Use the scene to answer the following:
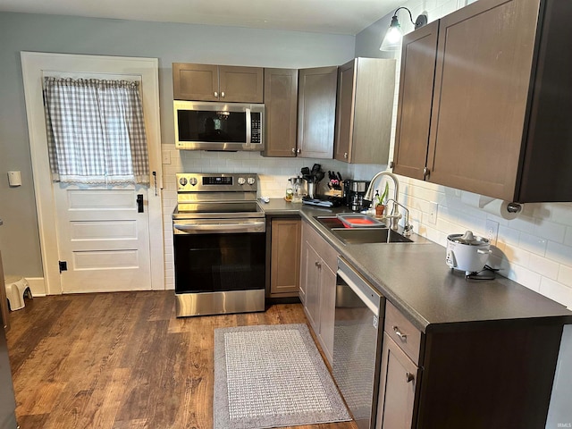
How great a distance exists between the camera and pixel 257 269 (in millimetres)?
3406

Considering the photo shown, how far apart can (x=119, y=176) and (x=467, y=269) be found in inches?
122

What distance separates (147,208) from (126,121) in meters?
0.83

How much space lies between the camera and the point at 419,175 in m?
2.00

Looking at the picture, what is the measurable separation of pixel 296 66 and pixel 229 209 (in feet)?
5.03

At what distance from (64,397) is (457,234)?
95.3 inches

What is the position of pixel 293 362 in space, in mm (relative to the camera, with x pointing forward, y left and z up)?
(2691, -52, -1017)

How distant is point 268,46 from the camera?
12.2 ft

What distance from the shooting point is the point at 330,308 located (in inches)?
98.6

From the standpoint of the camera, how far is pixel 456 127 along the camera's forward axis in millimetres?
1688

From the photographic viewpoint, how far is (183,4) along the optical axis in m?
2.99

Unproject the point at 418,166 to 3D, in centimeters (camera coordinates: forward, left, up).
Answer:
(201, -68, 25)

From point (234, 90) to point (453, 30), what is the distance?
2.08 meters

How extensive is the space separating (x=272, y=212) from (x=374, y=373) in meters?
1.79

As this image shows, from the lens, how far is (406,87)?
7.00ft

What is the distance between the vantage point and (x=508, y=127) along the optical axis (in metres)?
1.38

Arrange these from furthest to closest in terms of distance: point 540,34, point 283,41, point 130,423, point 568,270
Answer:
point 283,41, point 130,423, point 568,270, point 540,34

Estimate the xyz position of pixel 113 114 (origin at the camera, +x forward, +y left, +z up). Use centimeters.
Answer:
(352, 155, 90)

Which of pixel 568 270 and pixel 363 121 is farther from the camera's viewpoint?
pixel 363 121

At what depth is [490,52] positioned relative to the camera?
1.47 meters

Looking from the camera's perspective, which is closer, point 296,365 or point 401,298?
point 401,298

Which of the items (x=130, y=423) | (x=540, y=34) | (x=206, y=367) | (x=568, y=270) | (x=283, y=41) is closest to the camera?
(x=540, y=34)
